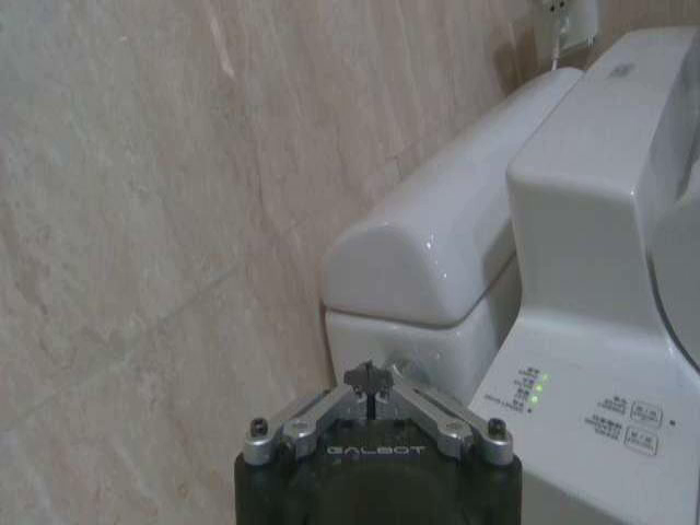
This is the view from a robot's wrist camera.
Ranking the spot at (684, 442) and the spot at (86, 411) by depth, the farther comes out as the spot at (86, 411).
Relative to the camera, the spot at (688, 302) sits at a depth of 19.3 centimetres.
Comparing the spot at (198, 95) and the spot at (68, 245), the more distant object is the spot at (198, 95).
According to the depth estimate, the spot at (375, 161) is 38.4 centimetres from the camera.
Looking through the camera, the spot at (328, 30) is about 35.9 centimetres away.
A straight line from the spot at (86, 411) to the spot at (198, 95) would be 17.8 centimetres long.
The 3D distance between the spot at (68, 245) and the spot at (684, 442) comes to 33.8 centimetres.
